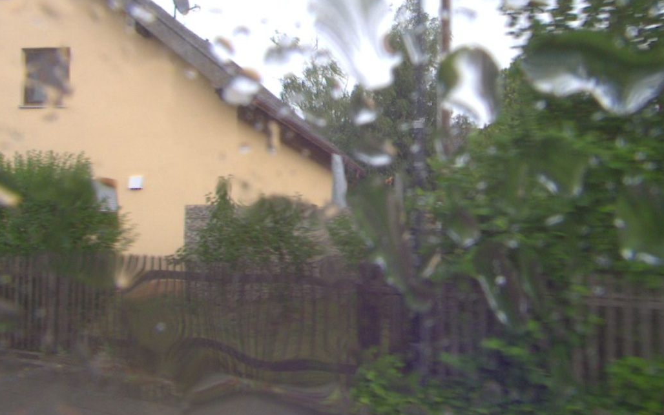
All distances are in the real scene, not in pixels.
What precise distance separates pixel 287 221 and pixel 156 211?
483 cm

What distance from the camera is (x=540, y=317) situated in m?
4.15

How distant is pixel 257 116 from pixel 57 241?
699cm

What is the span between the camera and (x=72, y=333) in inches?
293

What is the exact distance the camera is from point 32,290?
720 cm

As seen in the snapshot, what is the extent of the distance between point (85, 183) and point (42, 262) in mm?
969

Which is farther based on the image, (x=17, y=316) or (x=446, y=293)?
(x=17, y=316)

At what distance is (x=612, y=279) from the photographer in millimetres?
4188

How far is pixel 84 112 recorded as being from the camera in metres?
13.6

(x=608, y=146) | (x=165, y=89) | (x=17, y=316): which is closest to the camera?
(x=608, y=146)

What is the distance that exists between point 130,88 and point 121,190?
1.99 metres

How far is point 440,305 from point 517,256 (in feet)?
2.61

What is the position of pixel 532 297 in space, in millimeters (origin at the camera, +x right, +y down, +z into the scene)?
(1359, 587, 4166)

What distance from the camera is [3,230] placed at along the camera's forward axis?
7576 mm

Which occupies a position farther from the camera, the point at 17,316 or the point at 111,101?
the point at 111,101

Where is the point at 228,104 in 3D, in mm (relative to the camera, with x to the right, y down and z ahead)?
(-2018, -1965, 12902)

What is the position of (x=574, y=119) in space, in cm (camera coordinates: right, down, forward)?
(177, -62, 449)

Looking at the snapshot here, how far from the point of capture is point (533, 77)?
4.71 metres

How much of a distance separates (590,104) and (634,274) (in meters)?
1.23

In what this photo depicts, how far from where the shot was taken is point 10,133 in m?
14.0

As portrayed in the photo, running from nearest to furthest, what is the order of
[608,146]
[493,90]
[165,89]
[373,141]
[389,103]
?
[608,146] → [165,89] → [493,90] → [373,141] → [389,103]

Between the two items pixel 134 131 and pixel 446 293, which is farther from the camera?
pixel 134 131

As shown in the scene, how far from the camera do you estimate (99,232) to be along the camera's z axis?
7390 millimetres
